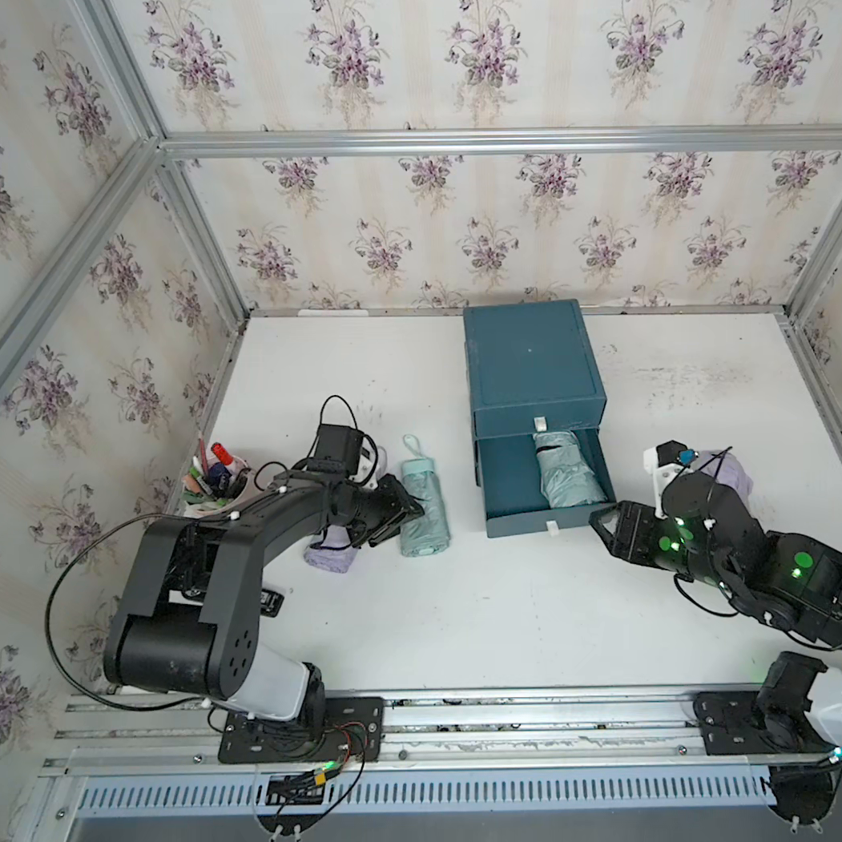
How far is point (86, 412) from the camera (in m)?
0.82
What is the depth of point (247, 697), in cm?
53.3
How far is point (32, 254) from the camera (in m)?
0.73
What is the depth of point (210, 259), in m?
1.13
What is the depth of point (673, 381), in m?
1.12
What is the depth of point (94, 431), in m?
0.83
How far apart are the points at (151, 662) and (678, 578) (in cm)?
50.3
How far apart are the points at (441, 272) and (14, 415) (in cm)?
72.4
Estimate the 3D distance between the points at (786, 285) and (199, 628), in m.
1.21
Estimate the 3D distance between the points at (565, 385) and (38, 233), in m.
0.70
